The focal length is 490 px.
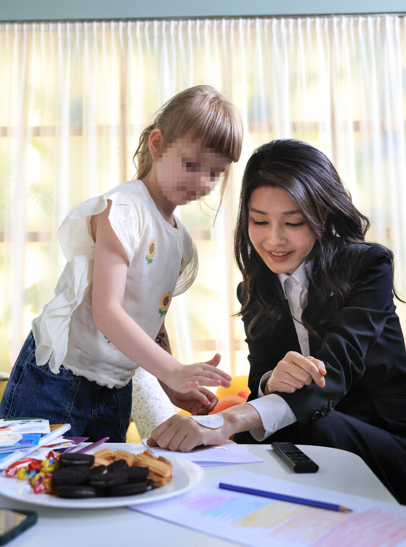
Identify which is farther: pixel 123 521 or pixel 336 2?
pixel 336 2

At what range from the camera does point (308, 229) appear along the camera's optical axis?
1304 mm

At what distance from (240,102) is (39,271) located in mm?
1756

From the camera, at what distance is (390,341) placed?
1.23 m

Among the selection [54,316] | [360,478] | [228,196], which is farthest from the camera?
[228,196]

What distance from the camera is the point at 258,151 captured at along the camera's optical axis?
139 centimetres

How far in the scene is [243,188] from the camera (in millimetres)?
1391

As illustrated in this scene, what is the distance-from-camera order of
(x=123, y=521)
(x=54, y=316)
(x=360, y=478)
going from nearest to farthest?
(x=123, y=521) < (x=360, y=478) < (x=54, y=316)

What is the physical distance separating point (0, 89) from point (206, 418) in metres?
3.23

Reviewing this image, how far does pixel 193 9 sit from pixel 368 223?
2505 millimetres

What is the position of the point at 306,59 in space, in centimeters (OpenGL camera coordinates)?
(69, 143, -329)

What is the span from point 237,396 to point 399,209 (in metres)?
1.74

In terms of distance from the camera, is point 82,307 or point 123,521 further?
point 82,307

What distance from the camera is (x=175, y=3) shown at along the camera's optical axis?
3.24 m

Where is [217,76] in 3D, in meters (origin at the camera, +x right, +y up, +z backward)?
(0.09, 1.32, -3.31)

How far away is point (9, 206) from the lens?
332 centimetres

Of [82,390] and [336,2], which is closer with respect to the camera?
[82,390]

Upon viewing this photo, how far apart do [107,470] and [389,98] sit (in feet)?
11.0

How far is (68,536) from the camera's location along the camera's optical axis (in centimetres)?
45

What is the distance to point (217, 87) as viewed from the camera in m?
3.28

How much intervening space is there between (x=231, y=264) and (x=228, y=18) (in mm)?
1634

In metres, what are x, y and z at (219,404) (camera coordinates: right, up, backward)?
(0.07, -0.59, -2.22)

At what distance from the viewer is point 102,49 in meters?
3.30
